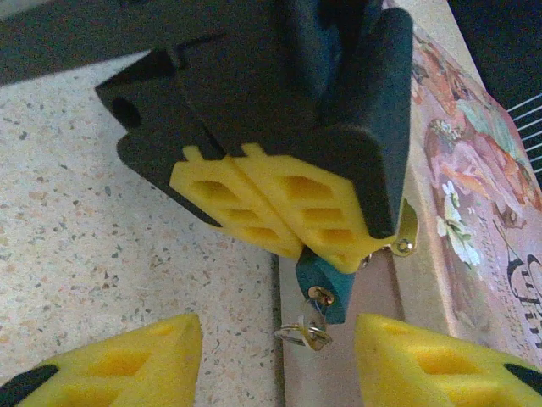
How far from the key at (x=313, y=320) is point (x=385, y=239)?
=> 1.5 in.
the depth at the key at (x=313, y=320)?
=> 3.8 in.
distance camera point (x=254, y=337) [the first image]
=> 6.4 in.
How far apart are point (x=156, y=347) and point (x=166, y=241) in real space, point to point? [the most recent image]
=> 3.4 in.
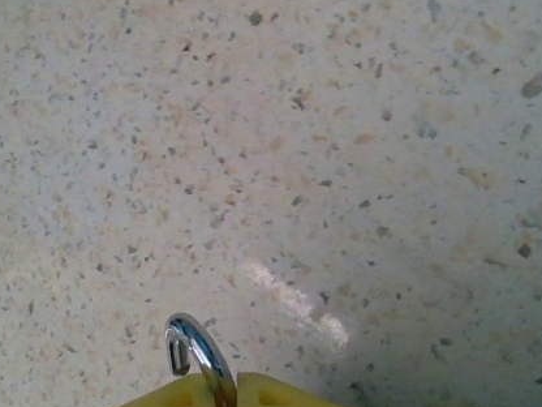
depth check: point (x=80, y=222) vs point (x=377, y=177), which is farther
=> Point (x=80, y=222).
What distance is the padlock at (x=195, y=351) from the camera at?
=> 3.5 in.
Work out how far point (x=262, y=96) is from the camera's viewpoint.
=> 4.8 in.
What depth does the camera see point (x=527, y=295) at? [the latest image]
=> 3.6 in.
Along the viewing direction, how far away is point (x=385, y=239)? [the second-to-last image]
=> 2.8 in.
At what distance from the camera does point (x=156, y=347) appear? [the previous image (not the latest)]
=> 2.8 in.
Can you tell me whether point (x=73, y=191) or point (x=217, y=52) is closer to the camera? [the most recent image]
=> Point (x=217, y=52).
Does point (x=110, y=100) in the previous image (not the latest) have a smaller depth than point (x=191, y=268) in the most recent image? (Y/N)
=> Y.
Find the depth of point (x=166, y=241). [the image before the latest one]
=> 6.0 in.
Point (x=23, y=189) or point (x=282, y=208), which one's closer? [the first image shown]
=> Point (x=282, y=208).
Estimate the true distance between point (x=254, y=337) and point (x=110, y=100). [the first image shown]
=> 5.3 in.
